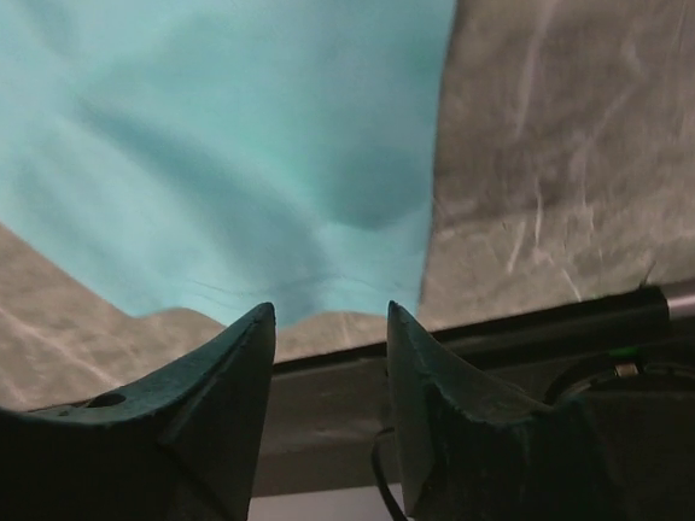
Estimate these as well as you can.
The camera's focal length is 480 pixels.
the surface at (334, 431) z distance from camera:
26 centimetres
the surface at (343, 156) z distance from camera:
16 centimetres
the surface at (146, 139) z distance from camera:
16 centimetres
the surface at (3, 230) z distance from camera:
19 centimetres
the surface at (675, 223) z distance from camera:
16 centimetres
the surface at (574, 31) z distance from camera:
13 centimetres
